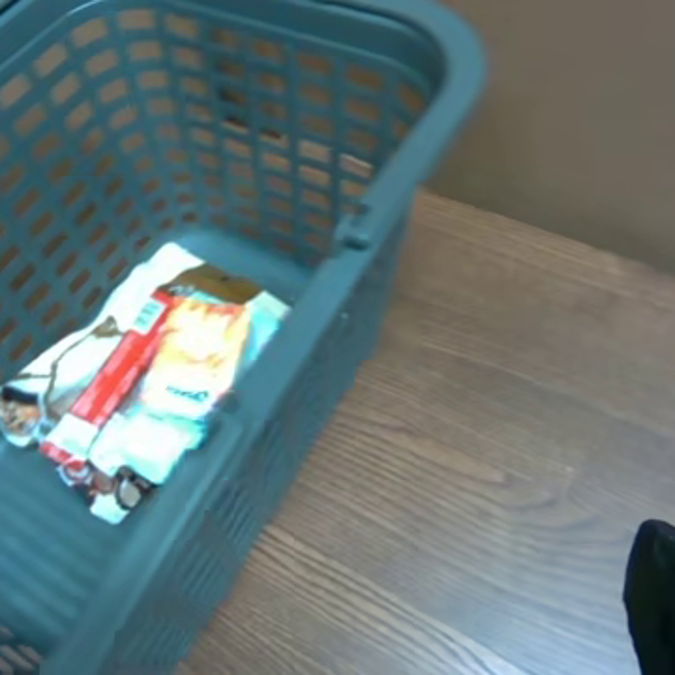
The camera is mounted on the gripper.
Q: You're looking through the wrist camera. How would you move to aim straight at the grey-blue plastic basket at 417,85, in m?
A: Jog 0.068 meters right and 0.050 meters up.
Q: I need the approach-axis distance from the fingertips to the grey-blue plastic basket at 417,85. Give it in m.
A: Something like 0.300 meters.
